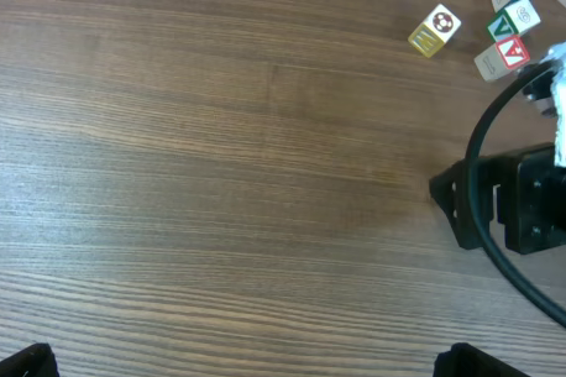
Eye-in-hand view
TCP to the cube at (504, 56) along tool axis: 35.3 cm
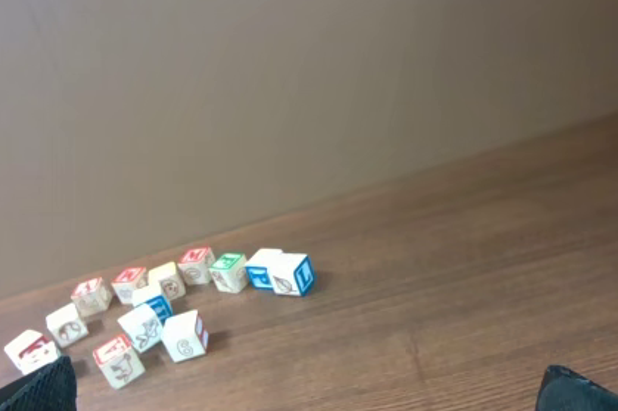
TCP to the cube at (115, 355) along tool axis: 24.6 cm
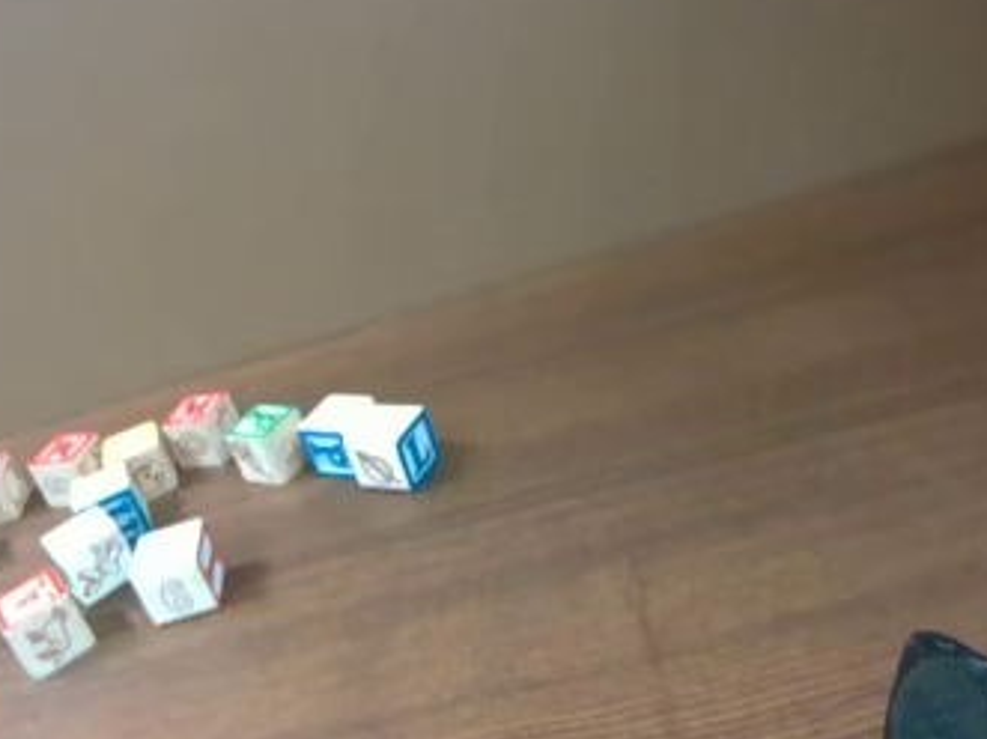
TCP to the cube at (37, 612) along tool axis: 24.6 cm
